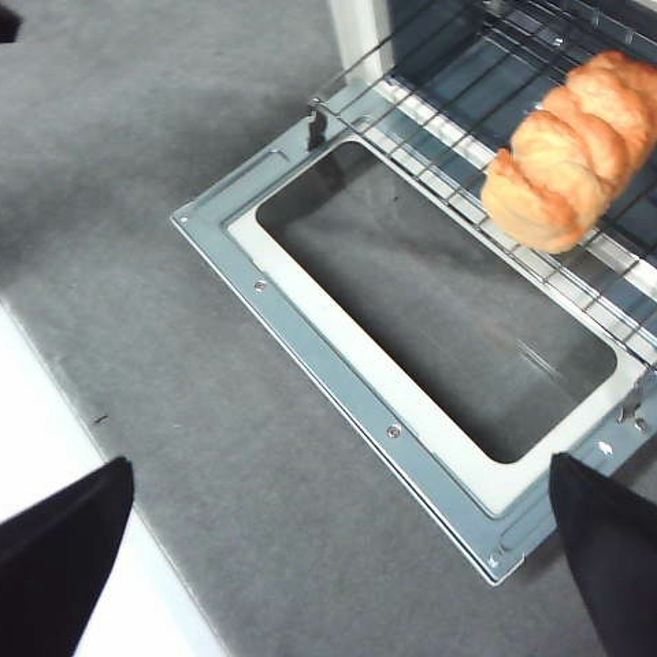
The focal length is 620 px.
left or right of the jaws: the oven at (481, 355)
right

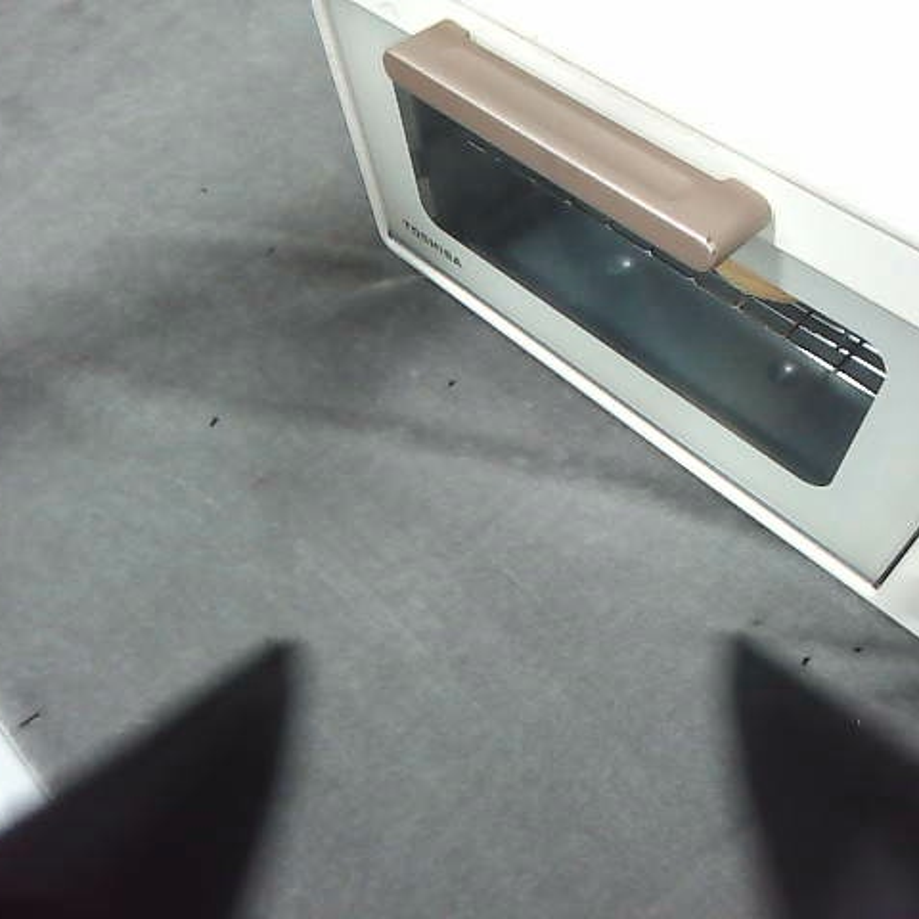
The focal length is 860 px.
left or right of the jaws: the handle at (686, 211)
right

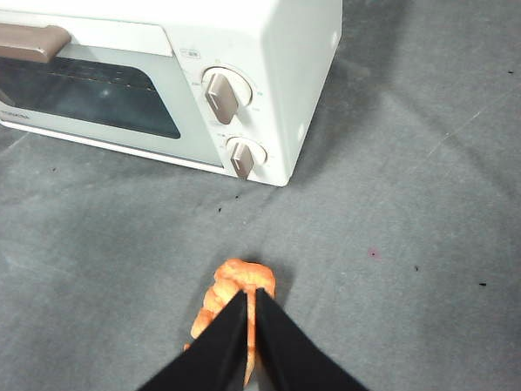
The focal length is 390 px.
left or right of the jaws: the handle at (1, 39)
left

